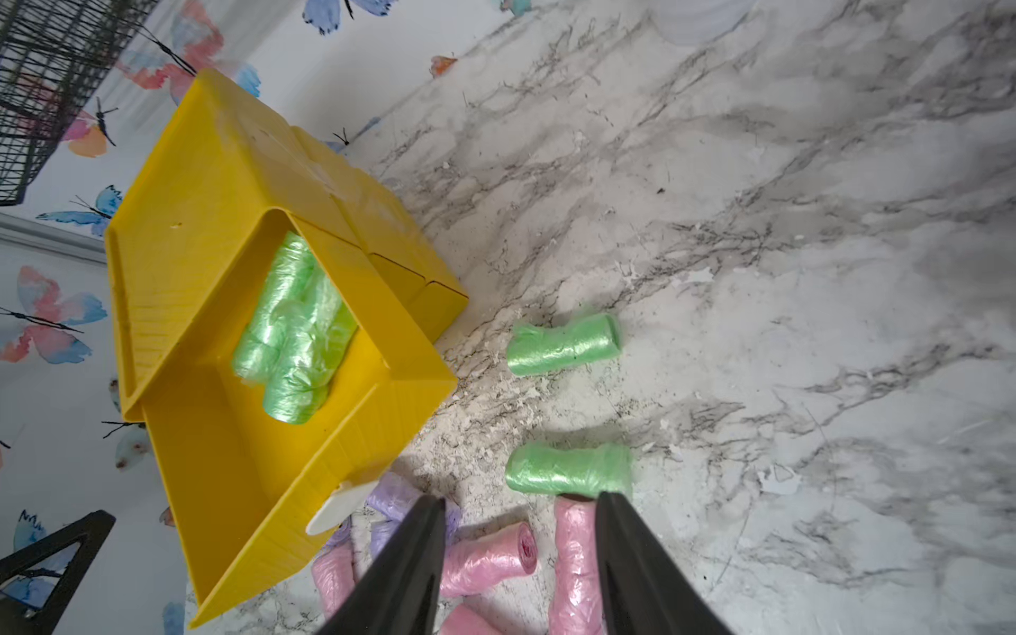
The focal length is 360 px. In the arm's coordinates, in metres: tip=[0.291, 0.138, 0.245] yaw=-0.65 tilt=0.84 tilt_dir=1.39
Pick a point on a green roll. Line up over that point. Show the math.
Green roll: at (569, 470)
Where the gripper would land: (637, 451)
Offset right in the image ~ -0.050 m
Offset up in the image ~ -0.013 m
Image right, in the arm's axes = (cos(yaw), sin(yaw)) = (cos(-0.65), sin(-0.65)) = (0.796, -0.605)
Image up, in the arm's axes = (-sin(yaw), cos(yaw)) = (0.605, 0.796)
Move = offset right * image right + offset up * image up = -0.050 * (0.796, -0.605) + (-0.013) * (0.605, 0.796) = (-0.048, 0.020) m
New position = tip + move = (0.291, 0.138) + (-0.048, 0.020) = (0.243, 0.158) m
Distance to move = sqrt((-0.048)**2 + 0.020**2) = 0.052 m
Lined up to begin with (within 0.02 m)? 0.052 >= 0.02, so no
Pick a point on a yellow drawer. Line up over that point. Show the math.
Yellow drawer: at (230, 472)
Where the gripper would land: (637, 451)
Offset right in the image ~ -0.266 m
Offset up in the image ~ -0.015 m
Image right, in the arm's axes = (cos(yaw), sin(yaw)) = (cos(-0.65), sin(-0.65)) = (0.796, -0.605)
Image up, in the arm's axes = (-sin(yaw), cos(yaw)) = (0.605, 0.796)
Move = offset right * image right + offset up * image up = -0.266 * (0.796, -0.605) + (-0.015) * (0.605, 0.796) = (-0.221, 0.149) m
New position = tip + move = (0.291, 0.138) + (-0.221, 0.149) = (0.070, 0.287) m
Distance to move = sqrt((-0.221)**2 + 0.149**2) = 0.267 m
Lined up to begin with (within 0.02 m)? 0.267 >= 0.02, so no
